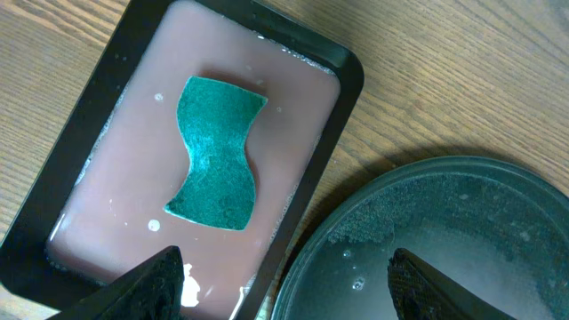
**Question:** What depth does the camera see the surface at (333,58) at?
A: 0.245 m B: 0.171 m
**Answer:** A

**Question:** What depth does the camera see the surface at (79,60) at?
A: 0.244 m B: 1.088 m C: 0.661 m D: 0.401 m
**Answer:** A

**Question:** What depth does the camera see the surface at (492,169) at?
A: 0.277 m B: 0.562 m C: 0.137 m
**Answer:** A

